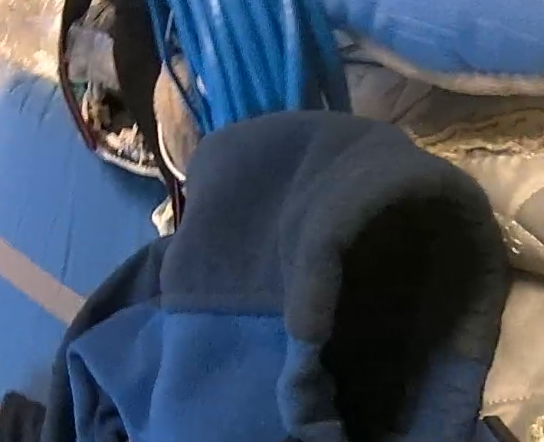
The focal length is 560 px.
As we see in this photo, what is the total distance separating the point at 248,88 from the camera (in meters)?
0.209

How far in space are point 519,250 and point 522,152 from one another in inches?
1.32

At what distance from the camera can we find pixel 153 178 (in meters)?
0.647

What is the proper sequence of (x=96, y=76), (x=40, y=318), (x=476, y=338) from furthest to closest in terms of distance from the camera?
(x=40, y=318) → (x=96, y=76) → (x=476, y=338)

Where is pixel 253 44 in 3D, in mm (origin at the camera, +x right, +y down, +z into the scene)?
(-9, -64, 202)

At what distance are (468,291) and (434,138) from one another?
2.80 inches

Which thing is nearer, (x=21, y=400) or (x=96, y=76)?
(x=96, y=76)

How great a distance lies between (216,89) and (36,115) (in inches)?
21.03

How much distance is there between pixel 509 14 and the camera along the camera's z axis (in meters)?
0.132

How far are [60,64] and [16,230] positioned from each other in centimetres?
21.9

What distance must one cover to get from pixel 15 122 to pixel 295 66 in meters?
0.591

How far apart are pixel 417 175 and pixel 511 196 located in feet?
0.156

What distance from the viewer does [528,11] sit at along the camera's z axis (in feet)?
0.420

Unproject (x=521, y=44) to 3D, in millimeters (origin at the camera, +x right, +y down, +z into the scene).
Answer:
(62, -48, 133)

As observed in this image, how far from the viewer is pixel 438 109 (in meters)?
0.193

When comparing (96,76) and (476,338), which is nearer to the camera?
(476,338)

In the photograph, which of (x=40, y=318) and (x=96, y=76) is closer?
(x=96, y=76)

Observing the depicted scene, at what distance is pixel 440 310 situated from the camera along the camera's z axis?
0.143 metres

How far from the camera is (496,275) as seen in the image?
14.0 cm

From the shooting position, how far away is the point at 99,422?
46.1 cm

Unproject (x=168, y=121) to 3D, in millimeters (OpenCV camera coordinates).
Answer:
(-89, -84, 471)

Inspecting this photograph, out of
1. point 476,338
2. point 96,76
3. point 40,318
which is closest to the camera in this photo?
point 476,338

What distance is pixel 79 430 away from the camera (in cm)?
47.0
